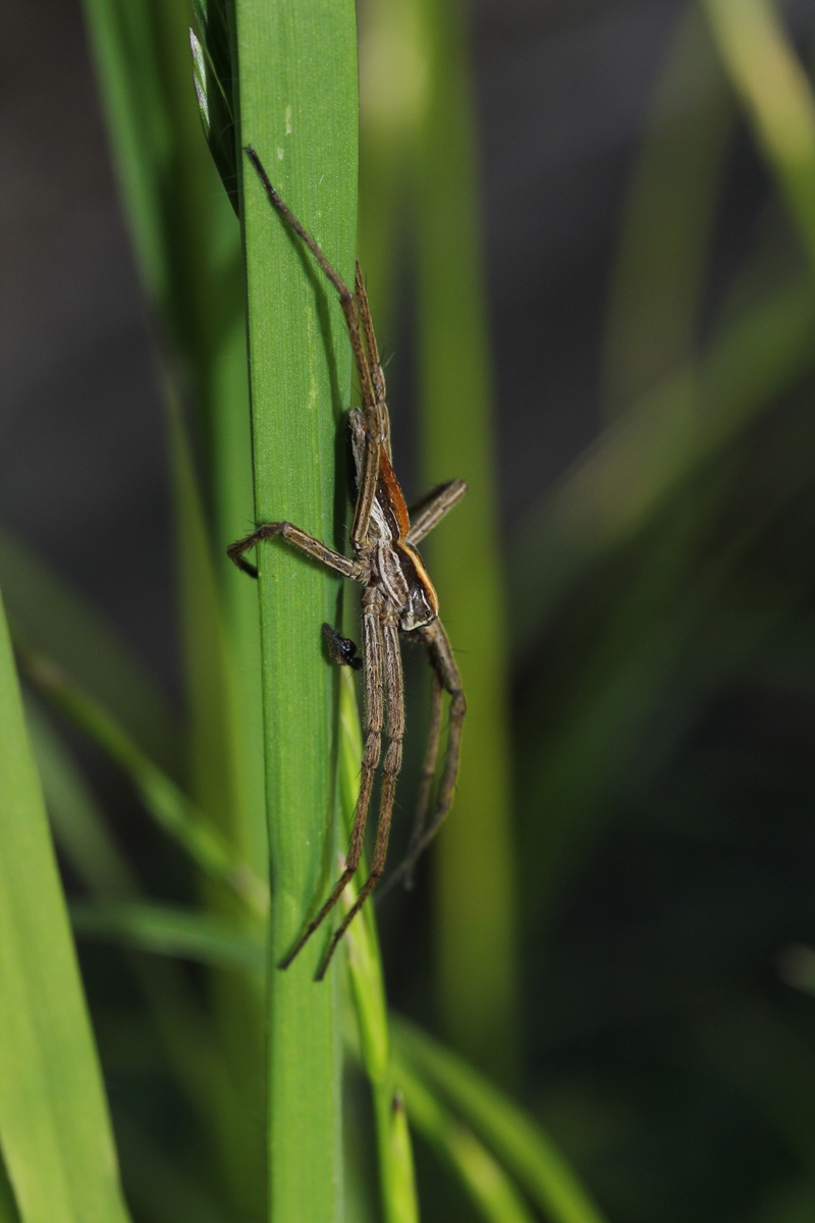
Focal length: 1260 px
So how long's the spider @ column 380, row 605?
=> around 4.3 cm
